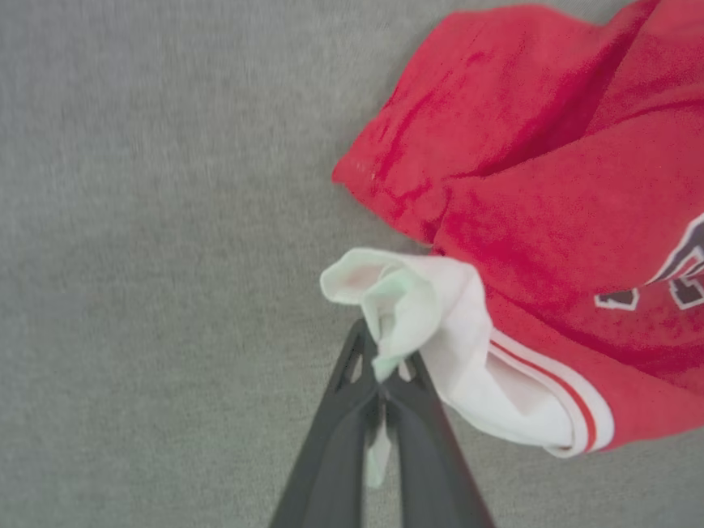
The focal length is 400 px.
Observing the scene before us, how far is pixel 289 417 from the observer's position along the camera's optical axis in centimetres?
17.8

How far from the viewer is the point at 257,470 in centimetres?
18.0

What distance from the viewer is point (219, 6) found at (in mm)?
178

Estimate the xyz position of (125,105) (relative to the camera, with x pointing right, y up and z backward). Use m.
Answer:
(-0.098, 0.069, -0.177)

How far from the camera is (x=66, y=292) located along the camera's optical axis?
0.177 meters

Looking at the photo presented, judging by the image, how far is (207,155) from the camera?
0.176 meters

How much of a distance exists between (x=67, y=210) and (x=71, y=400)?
3.23 inches

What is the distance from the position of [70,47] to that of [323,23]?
0.112 metres

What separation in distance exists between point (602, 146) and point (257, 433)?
7.30 inches

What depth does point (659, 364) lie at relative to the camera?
0.162 metres

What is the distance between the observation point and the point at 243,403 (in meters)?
0.178

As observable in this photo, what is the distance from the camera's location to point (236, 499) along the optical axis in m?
0.181

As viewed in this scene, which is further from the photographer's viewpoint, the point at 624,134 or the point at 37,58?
the point at 37,58

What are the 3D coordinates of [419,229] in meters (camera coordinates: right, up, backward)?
(0.030, 0.015, -0.174)

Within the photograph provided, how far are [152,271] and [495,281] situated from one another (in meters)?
0.145

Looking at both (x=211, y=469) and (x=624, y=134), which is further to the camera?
(x=211, y=469)

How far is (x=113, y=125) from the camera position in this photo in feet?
0.582

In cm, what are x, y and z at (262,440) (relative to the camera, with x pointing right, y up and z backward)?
(-3.9, -7.8, -17.9)

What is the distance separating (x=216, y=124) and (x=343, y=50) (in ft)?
0.211

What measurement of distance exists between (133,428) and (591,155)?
221mm

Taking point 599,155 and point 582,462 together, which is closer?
point 599,155
